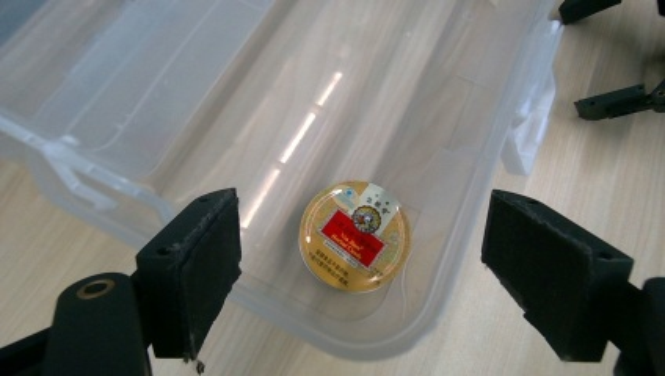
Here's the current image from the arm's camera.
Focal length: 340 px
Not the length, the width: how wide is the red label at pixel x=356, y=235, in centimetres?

approximately 1.5 cm

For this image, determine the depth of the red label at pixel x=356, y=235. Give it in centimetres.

approximately 21.2 cm

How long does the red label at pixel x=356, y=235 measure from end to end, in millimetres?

approximately 37 mm

